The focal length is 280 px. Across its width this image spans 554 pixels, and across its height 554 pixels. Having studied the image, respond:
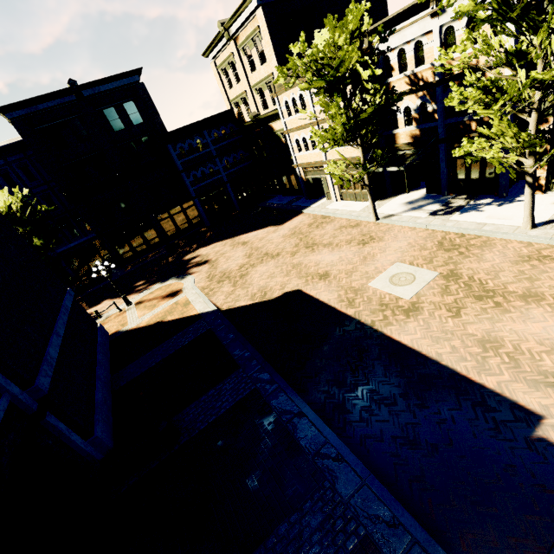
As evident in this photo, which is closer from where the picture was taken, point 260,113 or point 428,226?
point 428,226

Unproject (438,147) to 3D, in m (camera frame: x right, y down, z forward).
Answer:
(9.29, -7.45, 15.95)

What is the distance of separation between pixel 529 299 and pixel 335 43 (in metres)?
13.2

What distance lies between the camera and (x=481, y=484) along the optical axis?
225 inches

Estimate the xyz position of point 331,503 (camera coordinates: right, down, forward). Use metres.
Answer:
(1.23, 5.06, 6.20)

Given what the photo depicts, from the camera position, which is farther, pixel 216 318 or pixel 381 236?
pixel 381 236

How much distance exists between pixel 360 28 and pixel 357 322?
13.0 metres

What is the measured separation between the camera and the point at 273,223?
24234 millimetres

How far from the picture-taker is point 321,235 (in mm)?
18812

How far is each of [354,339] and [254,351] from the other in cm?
398

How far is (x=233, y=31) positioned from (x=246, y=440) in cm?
2918

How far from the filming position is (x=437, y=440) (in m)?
6.64

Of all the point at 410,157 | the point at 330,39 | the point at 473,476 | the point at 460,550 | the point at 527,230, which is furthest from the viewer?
the point at 410,157

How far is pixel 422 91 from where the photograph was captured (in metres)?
15.1

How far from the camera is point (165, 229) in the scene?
2983 centimetres

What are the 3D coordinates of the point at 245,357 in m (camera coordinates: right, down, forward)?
(-1.27, 3.22, 11.12)

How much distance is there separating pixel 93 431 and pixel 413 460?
9.83m

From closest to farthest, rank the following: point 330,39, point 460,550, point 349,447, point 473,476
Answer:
point 460,550
point 473,476
point 349,447
point 330,39

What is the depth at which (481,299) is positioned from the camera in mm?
9688

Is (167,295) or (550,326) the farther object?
(167,295)

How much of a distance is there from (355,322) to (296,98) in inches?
709

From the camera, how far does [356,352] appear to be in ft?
31.5

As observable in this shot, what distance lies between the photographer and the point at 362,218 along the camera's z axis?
18516 mm
